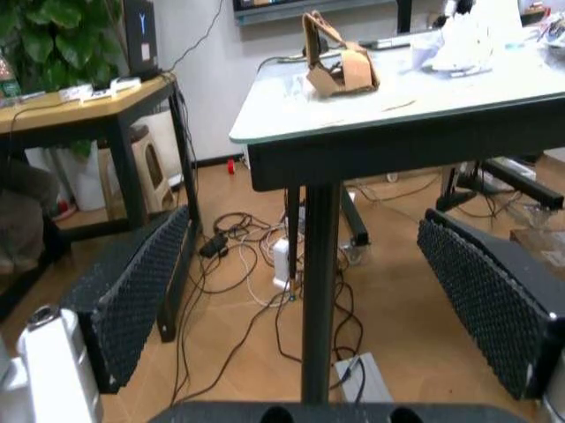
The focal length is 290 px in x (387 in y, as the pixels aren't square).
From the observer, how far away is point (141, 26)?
1.302 meters

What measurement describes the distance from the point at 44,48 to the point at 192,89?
39.94 inches

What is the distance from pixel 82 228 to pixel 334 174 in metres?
1.973

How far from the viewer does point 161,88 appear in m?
1.297

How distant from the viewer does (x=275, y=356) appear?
1.064 meters

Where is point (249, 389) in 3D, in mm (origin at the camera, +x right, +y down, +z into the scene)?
(-111, 457, 974)

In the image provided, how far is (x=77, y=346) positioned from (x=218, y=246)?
1.596 m

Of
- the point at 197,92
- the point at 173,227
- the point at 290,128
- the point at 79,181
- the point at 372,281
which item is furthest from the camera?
the point at 197,92

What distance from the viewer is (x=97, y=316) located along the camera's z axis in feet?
0.238

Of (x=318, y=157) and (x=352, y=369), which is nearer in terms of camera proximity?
(x=318, y=157)

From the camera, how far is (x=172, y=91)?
57.69 inches

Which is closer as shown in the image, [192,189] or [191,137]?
[192,189]

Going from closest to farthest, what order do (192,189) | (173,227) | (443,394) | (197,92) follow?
1. (173,227)
2. (443,394)
3. (192,189)
4. (197,92)

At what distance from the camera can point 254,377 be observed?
3.303 feet

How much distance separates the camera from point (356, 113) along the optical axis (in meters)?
0.291

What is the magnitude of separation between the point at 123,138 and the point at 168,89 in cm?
57.3

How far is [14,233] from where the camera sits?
4.693 ft

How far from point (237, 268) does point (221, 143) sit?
1411 millimetres

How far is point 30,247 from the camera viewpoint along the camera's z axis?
1.519 meters

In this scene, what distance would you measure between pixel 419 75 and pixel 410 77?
0.015 meters

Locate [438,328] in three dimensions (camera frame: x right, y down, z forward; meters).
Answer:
(0.590, 0.331, 1.072)

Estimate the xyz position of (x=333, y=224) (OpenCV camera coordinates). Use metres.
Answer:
(0.065, 0.012, 0.363)

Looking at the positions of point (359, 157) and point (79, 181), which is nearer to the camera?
point (359, 157)
